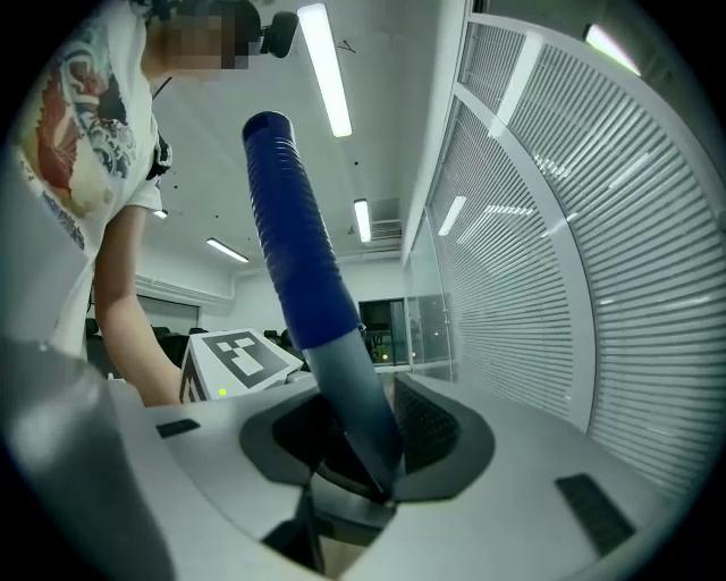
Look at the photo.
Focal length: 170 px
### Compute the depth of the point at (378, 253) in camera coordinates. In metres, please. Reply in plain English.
4.25 m.

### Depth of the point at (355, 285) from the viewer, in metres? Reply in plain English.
The point at (355, 285) sits about 4.40 m away.

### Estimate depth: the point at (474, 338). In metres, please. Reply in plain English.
1.05 m.

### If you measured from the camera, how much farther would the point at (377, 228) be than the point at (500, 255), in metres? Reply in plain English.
Approximately 3.18 m.

